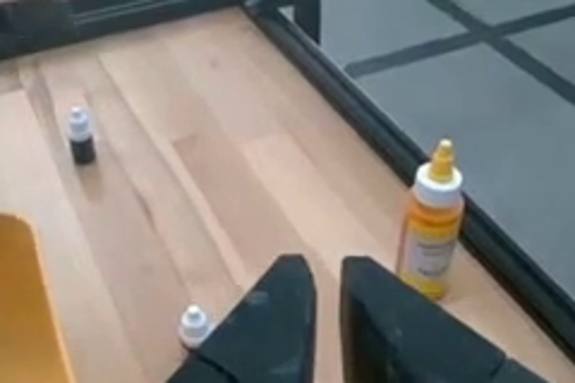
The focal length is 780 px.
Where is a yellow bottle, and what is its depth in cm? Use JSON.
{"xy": [432, 216], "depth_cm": 47.1}
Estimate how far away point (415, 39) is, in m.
2.408
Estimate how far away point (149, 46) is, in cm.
77.8
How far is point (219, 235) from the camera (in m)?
0.567
